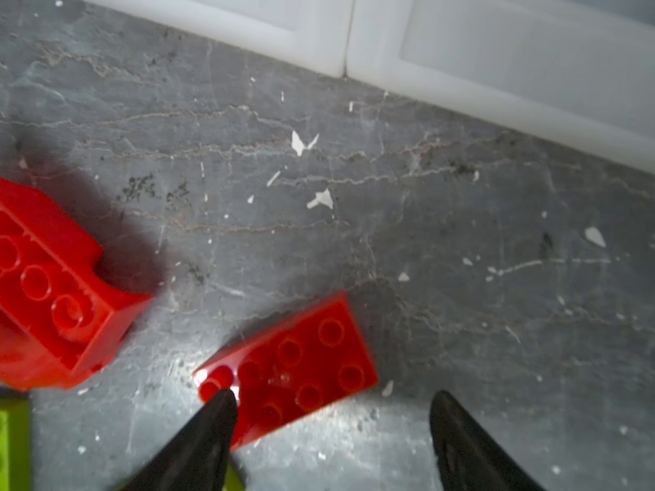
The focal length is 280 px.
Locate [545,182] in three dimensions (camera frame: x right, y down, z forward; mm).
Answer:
(88, -24, 109)

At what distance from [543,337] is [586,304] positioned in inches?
0.84

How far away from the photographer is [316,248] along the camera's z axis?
0.387 feet

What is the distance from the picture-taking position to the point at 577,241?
0.11 meters

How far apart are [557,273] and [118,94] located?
0.659ft

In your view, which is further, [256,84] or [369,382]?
[256,84]

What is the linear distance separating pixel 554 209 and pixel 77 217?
206mm

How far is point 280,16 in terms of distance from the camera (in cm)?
8.1

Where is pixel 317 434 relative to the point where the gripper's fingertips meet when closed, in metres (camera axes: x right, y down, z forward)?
(-0.006, 0.027, 0.026)

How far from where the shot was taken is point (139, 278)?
0.12 m

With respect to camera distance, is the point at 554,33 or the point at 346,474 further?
the point at 346,474

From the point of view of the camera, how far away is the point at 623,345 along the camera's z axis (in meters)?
0.11

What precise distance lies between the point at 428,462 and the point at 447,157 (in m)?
0.12

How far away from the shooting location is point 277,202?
119mm

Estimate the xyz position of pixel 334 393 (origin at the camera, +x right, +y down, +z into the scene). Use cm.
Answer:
(0.3, 4.9, 9.7)

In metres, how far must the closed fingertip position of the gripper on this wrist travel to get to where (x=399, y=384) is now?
0.04

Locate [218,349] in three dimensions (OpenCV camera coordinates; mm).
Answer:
(-48, 43, 123)

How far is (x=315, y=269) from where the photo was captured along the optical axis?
0.12 meters

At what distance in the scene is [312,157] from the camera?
11.7cm

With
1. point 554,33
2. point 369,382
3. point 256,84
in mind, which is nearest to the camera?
point 554,33

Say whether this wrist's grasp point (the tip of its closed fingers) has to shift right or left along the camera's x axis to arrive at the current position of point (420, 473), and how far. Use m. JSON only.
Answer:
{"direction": "right", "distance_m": 0.039}

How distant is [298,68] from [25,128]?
128mm

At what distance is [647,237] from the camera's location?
0.11m

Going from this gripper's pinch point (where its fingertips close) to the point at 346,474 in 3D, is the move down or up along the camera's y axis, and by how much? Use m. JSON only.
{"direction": "down", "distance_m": 0.043}

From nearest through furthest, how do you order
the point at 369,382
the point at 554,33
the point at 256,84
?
the point at 554,33, the point at 369,382, the point at 256,84

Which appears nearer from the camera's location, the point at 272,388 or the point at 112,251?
the point at 272,388

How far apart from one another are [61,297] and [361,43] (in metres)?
0.13
